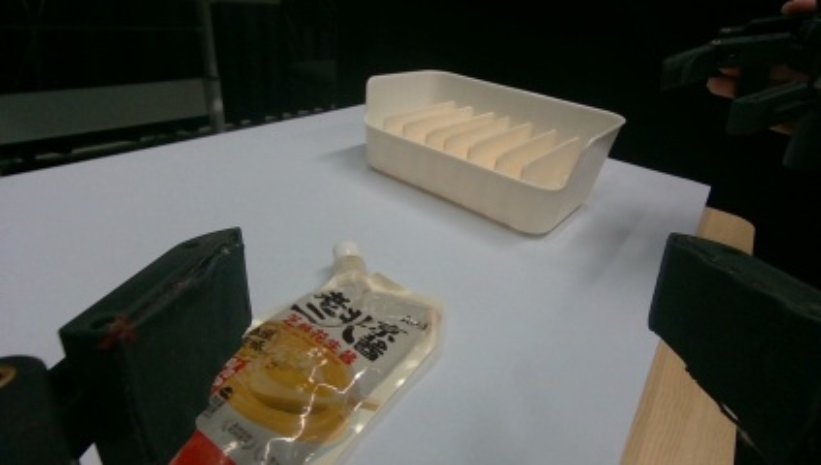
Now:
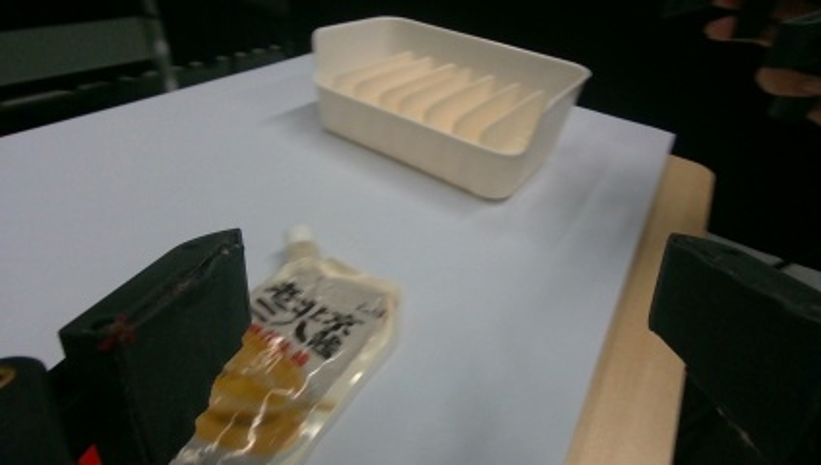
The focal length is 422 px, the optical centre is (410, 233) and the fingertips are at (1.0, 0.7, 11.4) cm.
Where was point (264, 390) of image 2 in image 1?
[313, 382]
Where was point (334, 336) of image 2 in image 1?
[379, 341]
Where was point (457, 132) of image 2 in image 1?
[499, 168]
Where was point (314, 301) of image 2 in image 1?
[360, 311]
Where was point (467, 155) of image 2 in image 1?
[508, 191]
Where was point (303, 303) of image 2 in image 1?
[349, 311]
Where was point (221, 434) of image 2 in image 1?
[271, 419]
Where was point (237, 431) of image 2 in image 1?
[285, 417]
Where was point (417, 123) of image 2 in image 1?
[460, 159]
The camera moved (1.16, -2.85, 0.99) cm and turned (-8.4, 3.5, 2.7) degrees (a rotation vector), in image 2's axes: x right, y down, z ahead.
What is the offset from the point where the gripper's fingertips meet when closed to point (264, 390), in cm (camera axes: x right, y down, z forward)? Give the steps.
Match in image 1: (313, 382)
Lens distortion: small
Corrected for the turn = (313, 382) rotated by (8.4, -3.5, -2.7) degrees = (296, 322)
Parallax in y = 322 - 390 = -68 px
Pixels from centre = 322 - 233 = 89 px
Depth = (focal length * move down - pixels from centre * move ahead) / parallax = (422 * (-2.85) - 89 * 0.99) / (-68) = (-1202.7 - 88.11) / (-68) = -1290.81 / (-68) = 19.0 cm
Right of the camera = (x - centre x) * depth / focal length = (264 - 410) * 19.0 / 422 = -6.6 cm
Down from the camera = (y - centre y) * depth / focal length = (390 - 233) * 19.0 / 422 = 7.1 cm
Offset = (right, down, depth) - fingertips = (-6.6, 7.1, 19.0) - (1.0, 0.7, 11.4) = (-7.6, 6.4, 7.6) cm
Would the fingertips close on that exact spot? no
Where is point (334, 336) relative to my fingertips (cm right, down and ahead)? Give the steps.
Match in image 1: (379, 341)
Lens distortion: small
Corrected for the turn = (379, 341) rotated by (8.4, -3.5, -2.7) degrees = (358, 279)
Parallax in y = 279 - 336 = -57 px
Pixels from centre = 279 - 233 = 46 px
Depth = (focal length * move down - pixels from centre * move ahead) / parallax = (422 * (-2.85) - 46 * 0.99) / (-57) = (-1202.7 - 45.54) / (-57) = -1248.24 / (-57) = 21.9 cm
Right of the camera = (x - centre x) * depth / focal length = (334 - 410) * 21.9 / 422 = -3.9 cm
Down from the camera = (y - centre y) * depth / focal length = (336 - 233) * 21.9 / 422 = 5.3 cm
Offset = (right, down, depth) - fingertips = (-3.9, 5.3, 21.9) - (1.0, 0.7, 11.4) = (-4.9, 4.6, 10.5) cm
Would the fingertips close on that exact spot? no
